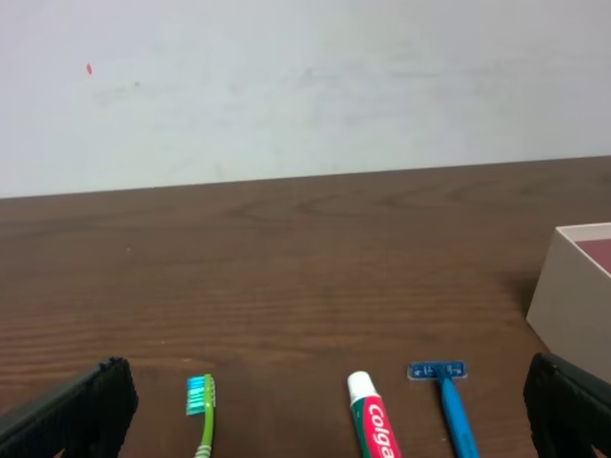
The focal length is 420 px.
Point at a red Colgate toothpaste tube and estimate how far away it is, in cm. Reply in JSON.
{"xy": [365, 424], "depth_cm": 25.3}
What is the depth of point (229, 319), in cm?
35.8
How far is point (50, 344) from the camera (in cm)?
33.7
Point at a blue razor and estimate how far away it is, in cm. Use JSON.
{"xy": [442, 370], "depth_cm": 29.3}
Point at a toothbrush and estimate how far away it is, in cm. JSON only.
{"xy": [199, 383], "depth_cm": 29.4}
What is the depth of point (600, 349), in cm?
25.8
